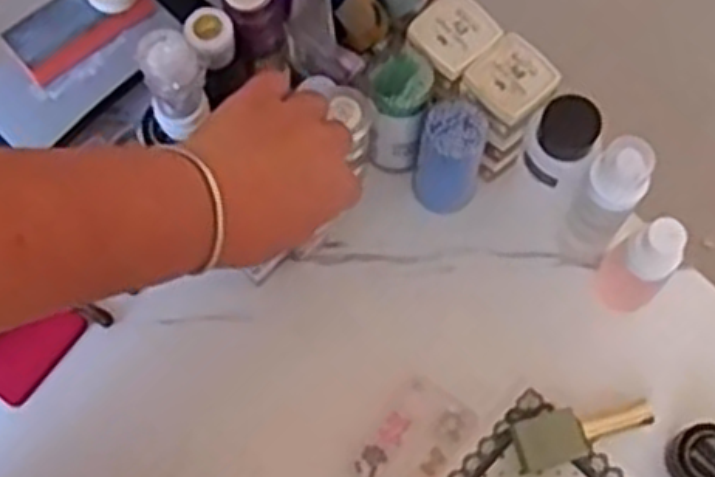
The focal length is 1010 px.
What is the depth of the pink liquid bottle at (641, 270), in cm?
63.2
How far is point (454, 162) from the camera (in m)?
0.645
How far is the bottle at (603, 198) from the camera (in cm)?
62.9
